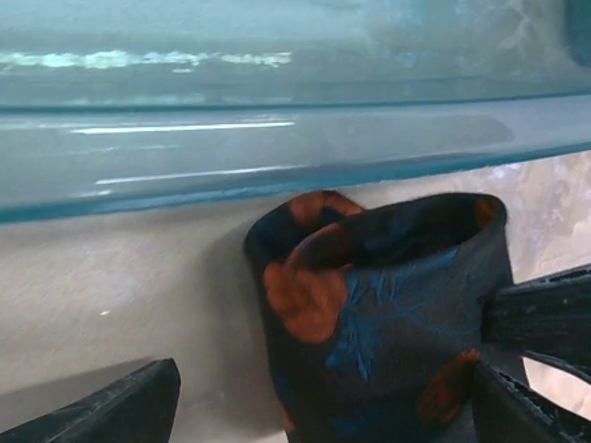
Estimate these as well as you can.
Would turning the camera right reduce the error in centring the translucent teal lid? No.
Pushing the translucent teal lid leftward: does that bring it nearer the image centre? No.
